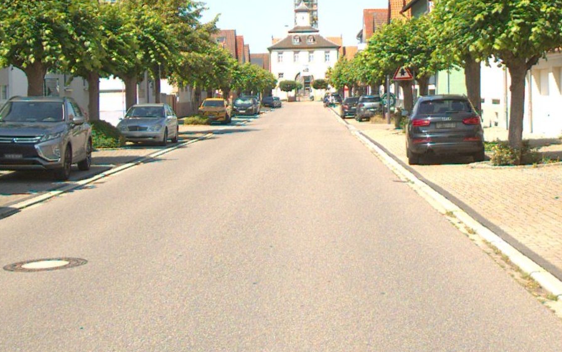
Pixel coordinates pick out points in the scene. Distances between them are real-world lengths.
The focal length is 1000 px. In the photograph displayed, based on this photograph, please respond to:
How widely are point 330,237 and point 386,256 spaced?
1.39 metres

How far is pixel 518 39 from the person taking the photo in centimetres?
2067

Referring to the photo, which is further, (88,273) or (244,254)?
(244,254)

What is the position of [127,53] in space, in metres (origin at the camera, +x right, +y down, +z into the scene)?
(-5.04, -3.83, 33.10)

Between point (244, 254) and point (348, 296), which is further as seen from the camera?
point (244, 254)

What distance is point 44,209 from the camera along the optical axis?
15.7m

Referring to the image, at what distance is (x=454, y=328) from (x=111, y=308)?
250cm

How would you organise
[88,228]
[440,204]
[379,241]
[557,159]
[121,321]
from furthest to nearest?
[557,159] > [440,204] > [88,228] > [379,241] > [121,321]

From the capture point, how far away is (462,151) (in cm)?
2381

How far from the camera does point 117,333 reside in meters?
6.70

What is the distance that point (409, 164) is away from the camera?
78.1ft

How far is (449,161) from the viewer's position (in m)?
23.9

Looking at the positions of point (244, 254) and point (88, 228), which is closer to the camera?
point (244, 254)

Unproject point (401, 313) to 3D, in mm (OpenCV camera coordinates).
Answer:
(857, 932, 7234)

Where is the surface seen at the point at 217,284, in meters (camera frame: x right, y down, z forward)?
(-0.52, 0.85, 8.36)

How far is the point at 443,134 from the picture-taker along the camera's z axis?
23.1 m

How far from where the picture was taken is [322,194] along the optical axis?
16.5 metres

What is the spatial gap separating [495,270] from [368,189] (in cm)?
812

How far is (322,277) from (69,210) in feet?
24.1

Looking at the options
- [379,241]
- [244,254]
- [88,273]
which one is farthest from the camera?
[379,241]

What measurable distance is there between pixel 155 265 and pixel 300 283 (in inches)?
63.7

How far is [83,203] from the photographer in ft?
53.3

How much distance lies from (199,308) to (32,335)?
1213mm
